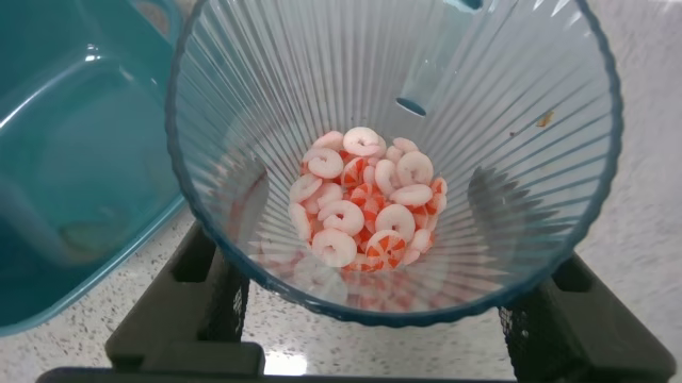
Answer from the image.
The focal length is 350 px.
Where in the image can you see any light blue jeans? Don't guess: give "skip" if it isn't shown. skip
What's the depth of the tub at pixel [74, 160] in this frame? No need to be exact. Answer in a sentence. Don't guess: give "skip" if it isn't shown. From the viewpoint of this photo, the tub at pixel [74, 160] is 27 cm away.
